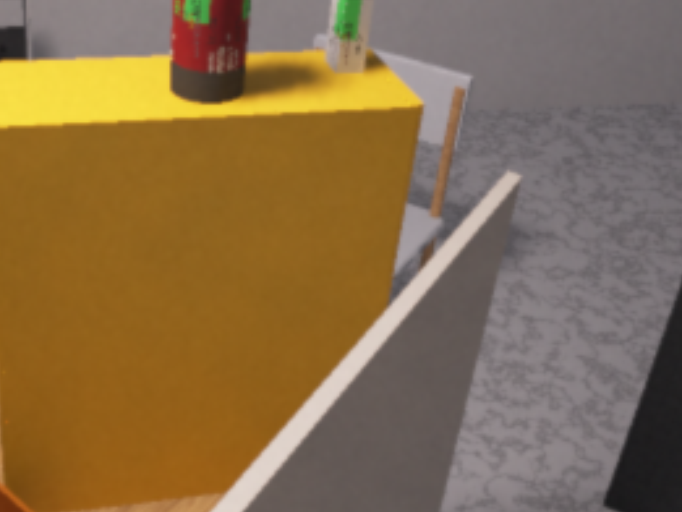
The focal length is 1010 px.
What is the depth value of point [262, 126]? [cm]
114.2
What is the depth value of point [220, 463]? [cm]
141.7
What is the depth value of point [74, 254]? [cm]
115.1
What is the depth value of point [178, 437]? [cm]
136.4
